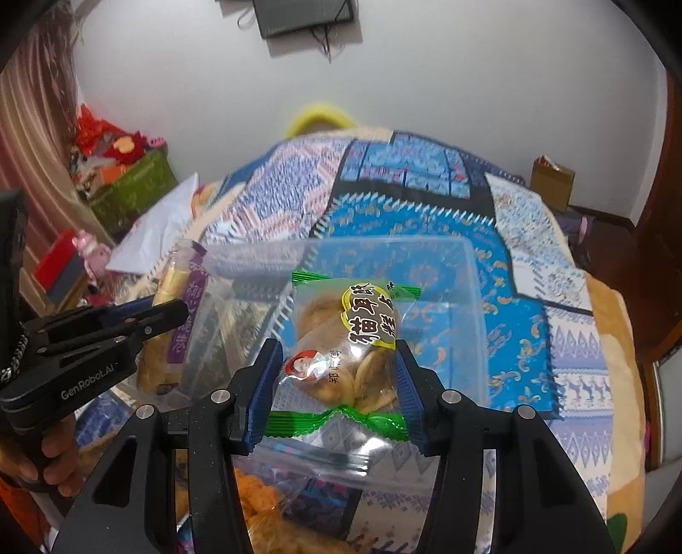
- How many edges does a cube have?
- 12 edges
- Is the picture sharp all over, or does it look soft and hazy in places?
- It looks somewhat soft and hazy, especially in the background.
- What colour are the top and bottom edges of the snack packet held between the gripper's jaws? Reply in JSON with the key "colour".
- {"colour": "green"}
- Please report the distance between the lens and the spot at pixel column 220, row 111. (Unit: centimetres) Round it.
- Approximately 107 cm.
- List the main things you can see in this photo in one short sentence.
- There is a gripper holding a snack packet, a clear plastic box, another gripper holding a wrapped item, a patterned cloth, a curtain and a pink toy.
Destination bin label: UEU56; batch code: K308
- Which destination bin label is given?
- UEU56
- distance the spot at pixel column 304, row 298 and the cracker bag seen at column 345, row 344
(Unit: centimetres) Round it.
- It comes to 5 cm.
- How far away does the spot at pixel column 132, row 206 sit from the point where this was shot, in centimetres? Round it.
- 108 cm, roughly.
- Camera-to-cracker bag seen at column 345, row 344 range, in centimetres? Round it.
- It's about 12 cm away.
